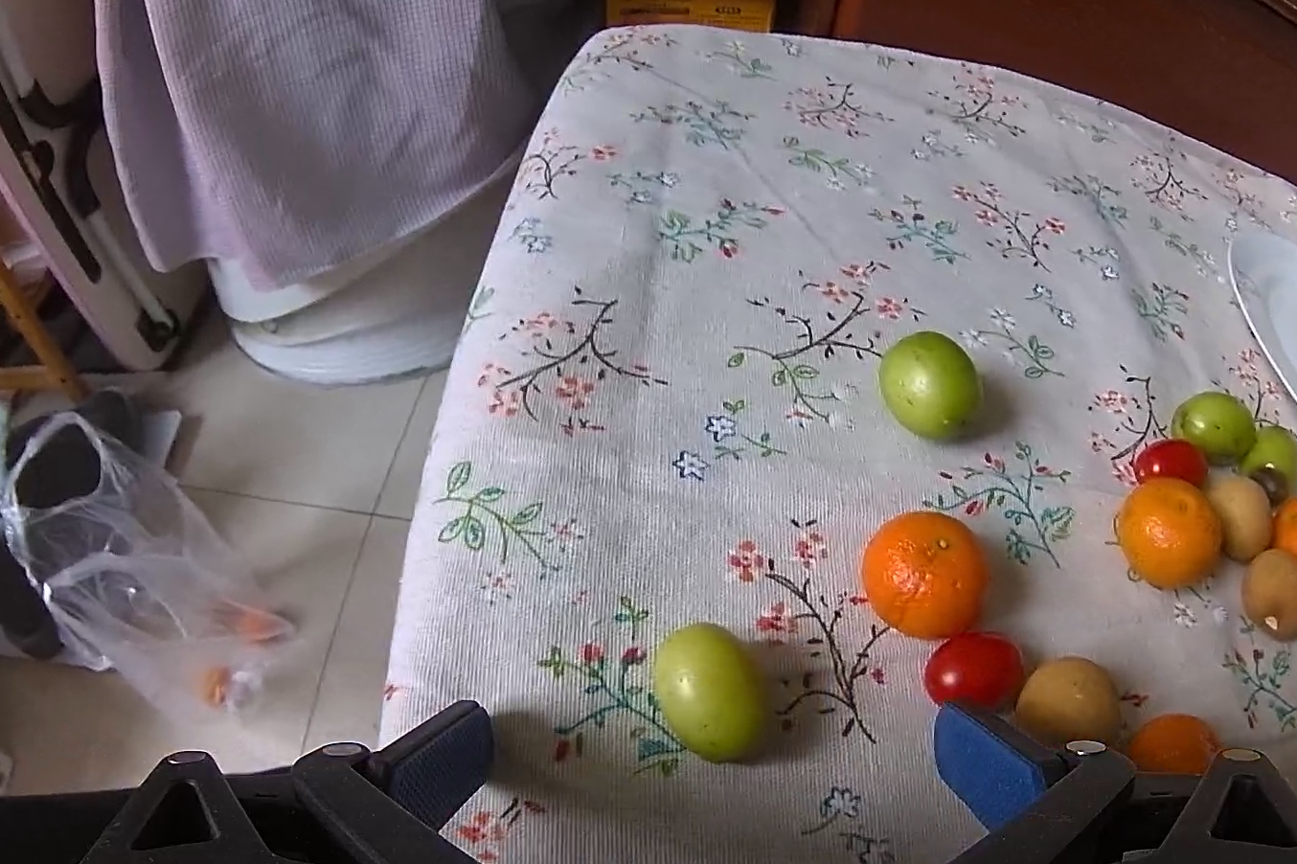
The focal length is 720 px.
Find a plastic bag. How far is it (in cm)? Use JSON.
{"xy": [129, 564], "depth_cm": 31.2}
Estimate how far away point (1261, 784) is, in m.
0.07
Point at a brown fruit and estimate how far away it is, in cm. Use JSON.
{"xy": [1068, 699], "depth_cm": 15.3}
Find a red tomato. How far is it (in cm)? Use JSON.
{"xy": [972, 669], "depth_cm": 16.0}
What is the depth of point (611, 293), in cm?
22.2
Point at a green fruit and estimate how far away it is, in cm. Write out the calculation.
Pixel: (711, 676)
Edges: (686, 627), (740, 763)
Size in the image = sqrt((740 - 686)^2 + (763 - 627)^2) = 146 px
True size: about 3.2 cm
Distance = focal length * true size / size in the image = 720 * 3.2 / 146 = 15.8 cm
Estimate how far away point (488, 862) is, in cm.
13.7
